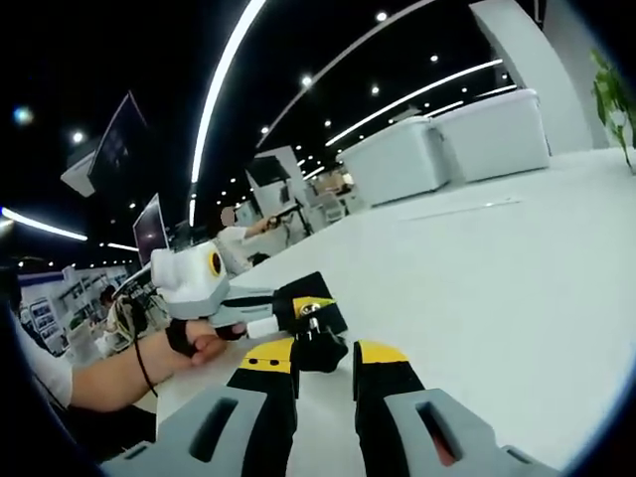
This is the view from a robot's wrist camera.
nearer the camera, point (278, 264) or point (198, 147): Point (278, 264)
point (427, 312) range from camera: 0.163 m
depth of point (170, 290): 0.160 m
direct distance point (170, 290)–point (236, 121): 3.935 m
